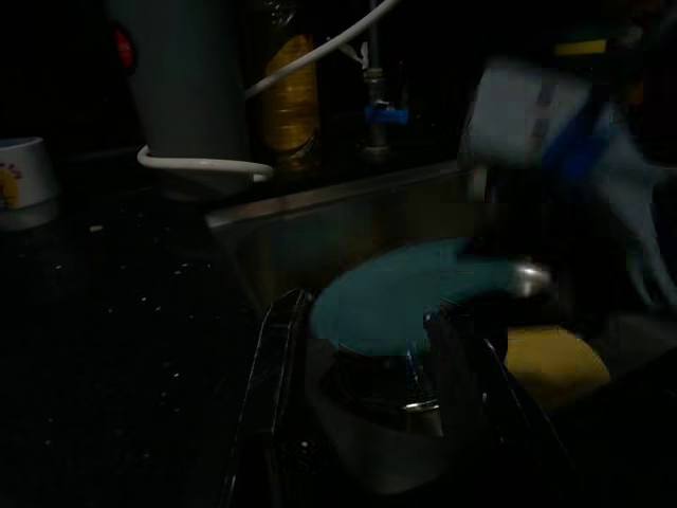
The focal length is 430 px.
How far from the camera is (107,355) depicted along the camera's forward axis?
228 millimetres

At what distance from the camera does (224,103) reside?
449 mm

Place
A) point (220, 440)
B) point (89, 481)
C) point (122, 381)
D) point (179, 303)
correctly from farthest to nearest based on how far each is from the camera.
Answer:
point (179, 303), point (122, 381), point (89, 481), point (220, 440)

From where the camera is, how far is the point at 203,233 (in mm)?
395

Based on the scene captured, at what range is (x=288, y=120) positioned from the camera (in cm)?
54.3

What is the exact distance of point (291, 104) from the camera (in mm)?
534

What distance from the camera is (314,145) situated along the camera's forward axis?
567 mm

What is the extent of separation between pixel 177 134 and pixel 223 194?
0.07 m

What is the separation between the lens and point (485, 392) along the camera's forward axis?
2.98 inches

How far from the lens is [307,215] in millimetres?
507

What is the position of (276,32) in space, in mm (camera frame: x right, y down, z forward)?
(-74, -250, 503)

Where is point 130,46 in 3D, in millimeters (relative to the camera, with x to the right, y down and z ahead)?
(-198, -189, 407)

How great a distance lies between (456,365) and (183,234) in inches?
13.94

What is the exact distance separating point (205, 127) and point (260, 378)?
41.8 cm

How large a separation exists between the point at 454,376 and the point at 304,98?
0.50 meters

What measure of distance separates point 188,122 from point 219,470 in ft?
1.41

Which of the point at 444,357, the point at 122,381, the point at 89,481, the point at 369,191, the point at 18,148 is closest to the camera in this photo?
the point at 444,357

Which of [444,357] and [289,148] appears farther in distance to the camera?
[289,148]

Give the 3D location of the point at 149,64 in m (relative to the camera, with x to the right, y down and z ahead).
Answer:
(-0.182, -0.174, 0.412)

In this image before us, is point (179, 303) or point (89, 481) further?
point (179, 303)

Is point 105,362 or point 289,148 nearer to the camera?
point 105,362

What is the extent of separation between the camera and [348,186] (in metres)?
0.55

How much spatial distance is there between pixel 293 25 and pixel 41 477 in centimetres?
49.2
